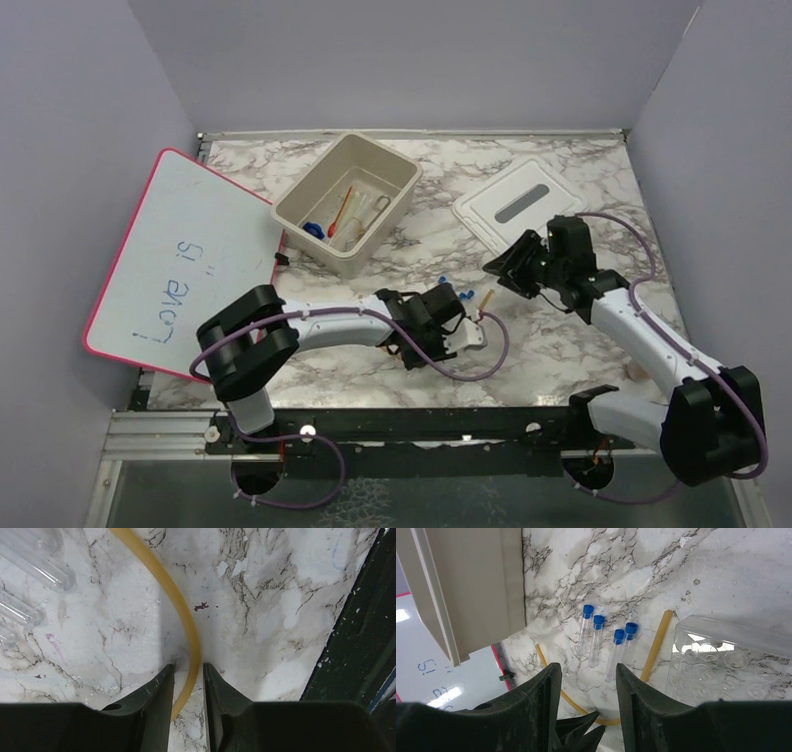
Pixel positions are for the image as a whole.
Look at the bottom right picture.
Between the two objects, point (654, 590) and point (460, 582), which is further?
point (460, 582)

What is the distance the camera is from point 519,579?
357 millimetres

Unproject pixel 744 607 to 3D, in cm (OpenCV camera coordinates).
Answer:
(11.9, -2.7, 16.0)

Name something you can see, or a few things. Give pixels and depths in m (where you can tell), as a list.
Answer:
- clear rack [722,663]
- amber tube [657,640]: 0.223 m

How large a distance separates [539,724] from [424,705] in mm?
63

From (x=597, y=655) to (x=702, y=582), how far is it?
0.551ft

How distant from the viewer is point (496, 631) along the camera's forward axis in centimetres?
36.2

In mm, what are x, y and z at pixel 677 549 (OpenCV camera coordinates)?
(74, -82, 180)

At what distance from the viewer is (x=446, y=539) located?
0.244 metres

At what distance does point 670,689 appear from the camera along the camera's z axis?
0.232 m

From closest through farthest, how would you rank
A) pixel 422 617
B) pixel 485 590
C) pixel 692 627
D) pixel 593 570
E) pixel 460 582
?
pixel 692 627, pixel 593 570, pixel 460 582, pixel 485 590, pixel 422 617

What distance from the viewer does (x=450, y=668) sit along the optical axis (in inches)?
21.20

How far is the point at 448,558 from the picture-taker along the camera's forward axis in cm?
25.3

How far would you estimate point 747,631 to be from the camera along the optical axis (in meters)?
0.164

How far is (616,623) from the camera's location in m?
0.255

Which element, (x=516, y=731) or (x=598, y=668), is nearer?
(x=516, y=731)

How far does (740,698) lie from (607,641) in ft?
0.519

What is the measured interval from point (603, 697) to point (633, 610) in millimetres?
155
